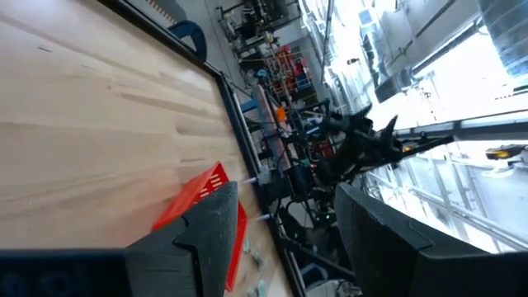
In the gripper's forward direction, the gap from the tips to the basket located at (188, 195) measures 19.1 cm.
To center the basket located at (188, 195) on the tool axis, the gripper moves 10.5 cm to the left and 10.6 cm down.
